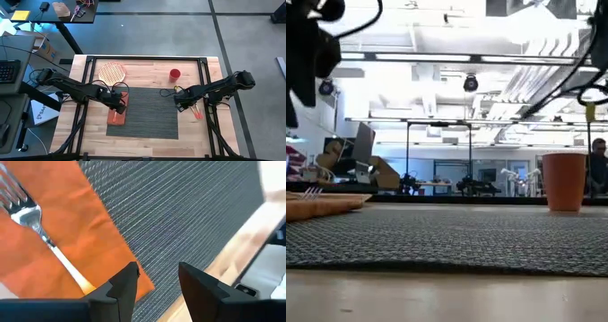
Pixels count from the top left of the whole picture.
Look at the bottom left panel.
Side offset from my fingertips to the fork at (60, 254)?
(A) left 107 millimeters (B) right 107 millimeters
A
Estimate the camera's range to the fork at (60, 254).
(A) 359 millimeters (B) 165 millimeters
B
